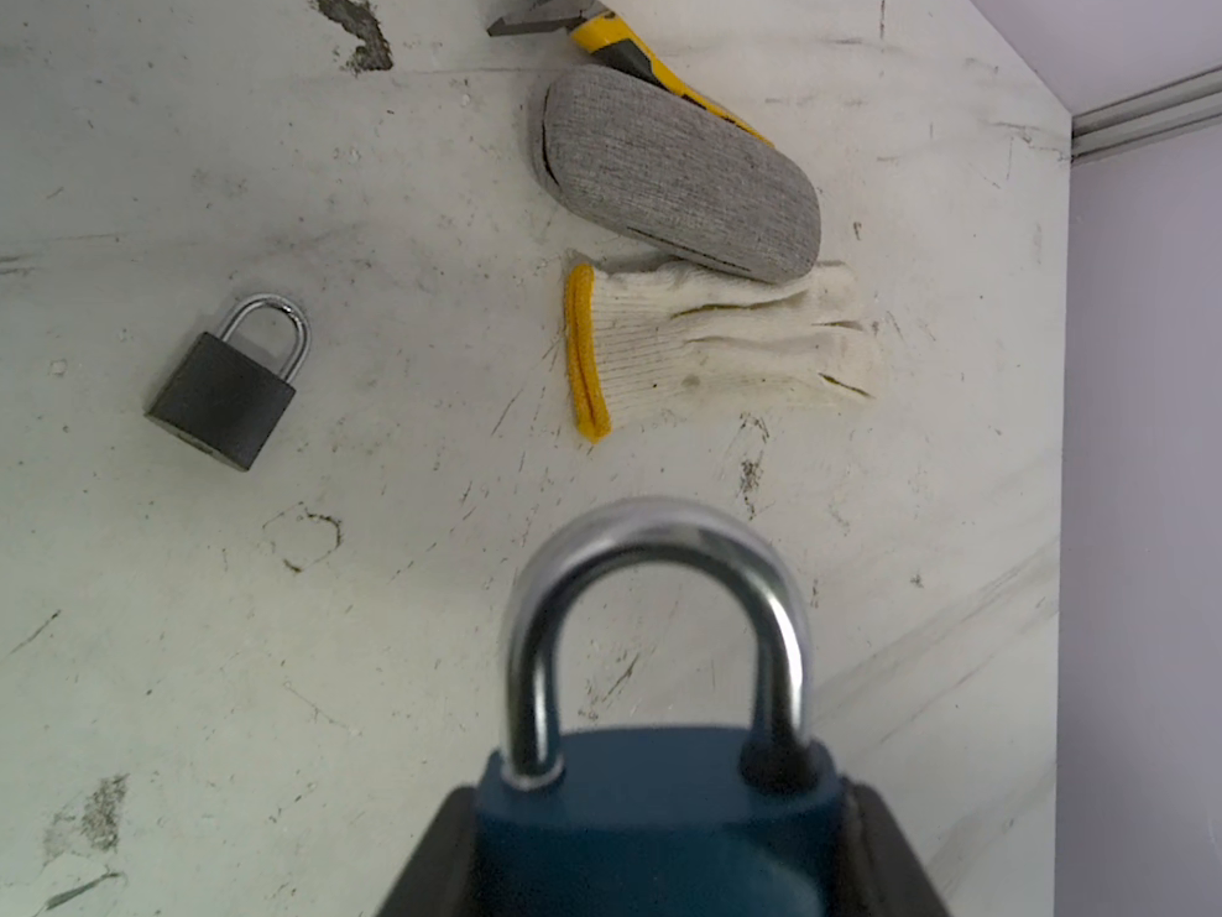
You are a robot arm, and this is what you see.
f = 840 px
To crop this photo so the lock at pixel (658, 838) is cut out but the dark grey padlock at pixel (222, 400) stays in, which side should be trimmed: left or right? right
For someone looking through this camera's viewfinder, is the dark grey padlock on their right or left? left
For a product photo, which of the dark grey padlock or the grey case at pixel (651, 163) would fit in the smaller light tent? the dark grey padlock
Would a sleeve tailored to the dark grey padlock be too loose on the grey case at pixel (651, 163)? no
If the dark grey padlock and the shackle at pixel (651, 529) were slid sideways until both sat on one line of sight from the camera, which would be hidden behind the other, the dark grey padlock or the shackle? the dark grey padlock
